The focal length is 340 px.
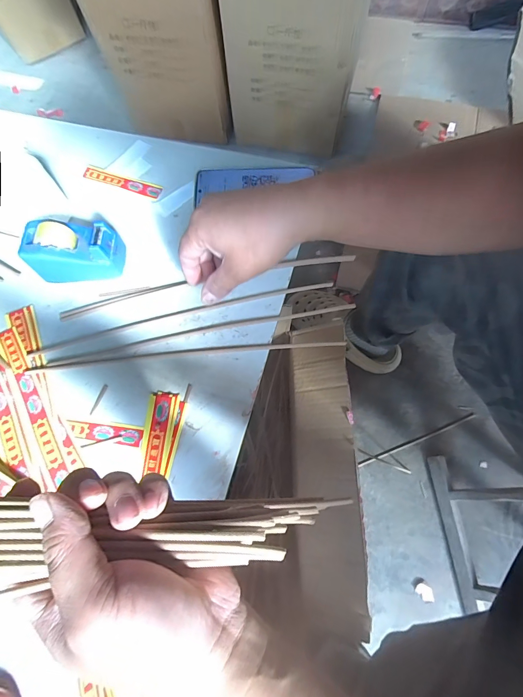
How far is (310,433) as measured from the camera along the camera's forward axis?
0.51 m

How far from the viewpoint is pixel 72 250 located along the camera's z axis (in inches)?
15.00

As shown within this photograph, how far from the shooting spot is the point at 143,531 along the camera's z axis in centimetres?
18.5

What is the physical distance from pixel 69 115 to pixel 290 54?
0.82 metres

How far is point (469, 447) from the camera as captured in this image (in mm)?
734

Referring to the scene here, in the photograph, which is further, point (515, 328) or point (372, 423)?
point (372, 423)

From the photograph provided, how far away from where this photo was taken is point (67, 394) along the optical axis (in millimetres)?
364

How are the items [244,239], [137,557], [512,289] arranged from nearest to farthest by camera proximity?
[137,557] → [244,239] → [512,289]

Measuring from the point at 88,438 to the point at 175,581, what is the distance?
0.22m

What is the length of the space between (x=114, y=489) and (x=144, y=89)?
112.3cm

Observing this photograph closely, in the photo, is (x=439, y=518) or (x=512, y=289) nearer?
(x=512, y=289)

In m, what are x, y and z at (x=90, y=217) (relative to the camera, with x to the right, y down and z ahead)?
(-0.225, -0.173, 0.444)

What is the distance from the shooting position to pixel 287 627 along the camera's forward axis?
1.425 feet

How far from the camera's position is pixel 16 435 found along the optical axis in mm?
349

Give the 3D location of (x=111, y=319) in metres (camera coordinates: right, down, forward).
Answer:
(-0.174, -0.033, 0.391)

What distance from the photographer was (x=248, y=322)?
0.39 m

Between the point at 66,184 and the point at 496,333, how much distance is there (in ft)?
1.84

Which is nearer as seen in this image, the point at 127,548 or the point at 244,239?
the point at 127,548

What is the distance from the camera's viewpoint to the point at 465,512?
0.70 m

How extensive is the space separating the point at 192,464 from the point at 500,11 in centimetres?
161.5

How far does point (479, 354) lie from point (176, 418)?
1.174 ft

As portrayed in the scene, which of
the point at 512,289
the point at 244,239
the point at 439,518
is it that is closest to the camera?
the point at 244,239

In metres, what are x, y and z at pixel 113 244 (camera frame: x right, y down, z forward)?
(-0.171, -0.121, 0.392)
